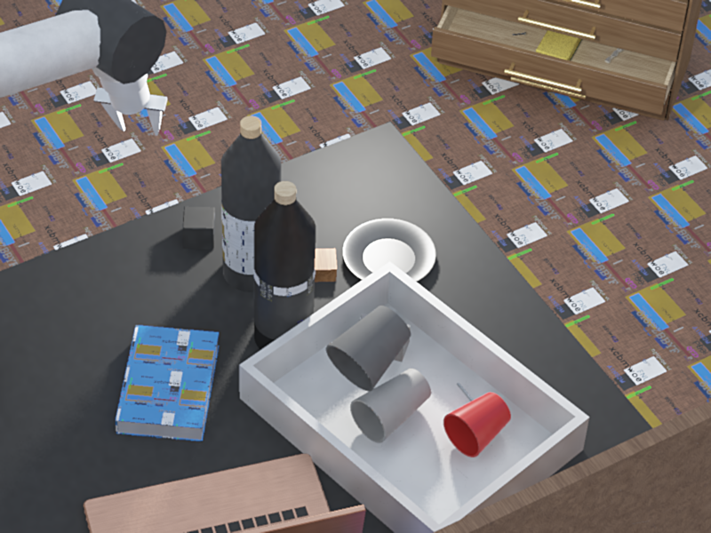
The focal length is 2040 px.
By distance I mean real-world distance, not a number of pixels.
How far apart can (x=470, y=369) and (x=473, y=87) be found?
5.412 ft

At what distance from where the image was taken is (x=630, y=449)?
237.9 cm

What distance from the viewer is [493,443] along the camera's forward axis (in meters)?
2.909

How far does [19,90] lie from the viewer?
2612 mm

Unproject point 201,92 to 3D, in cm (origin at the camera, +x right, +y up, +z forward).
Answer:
(-34.2, 38.5, 451.1)

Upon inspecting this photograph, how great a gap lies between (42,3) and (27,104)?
34.3cm

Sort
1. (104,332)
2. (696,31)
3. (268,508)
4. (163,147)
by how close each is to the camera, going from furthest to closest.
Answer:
(696,31) > (163,147) > (104,332) > (268,508)

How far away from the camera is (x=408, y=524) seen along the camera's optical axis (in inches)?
108.64

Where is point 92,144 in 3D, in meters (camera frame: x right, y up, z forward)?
(-0.566, 0.263, 4.389)

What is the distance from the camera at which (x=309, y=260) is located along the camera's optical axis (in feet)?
9.447

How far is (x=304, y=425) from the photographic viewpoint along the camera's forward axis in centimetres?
284.3

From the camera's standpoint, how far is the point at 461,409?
2.864 metres

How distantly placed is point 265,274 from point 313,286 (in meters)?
0.086

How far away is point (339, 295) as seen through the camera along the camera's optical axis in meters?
3.096

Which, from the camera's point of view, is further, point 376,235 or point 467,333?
point 376,235

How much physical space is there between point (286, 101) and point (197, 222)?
1.411 meters

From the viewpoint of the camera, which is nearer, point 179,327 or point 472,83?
point 179,327
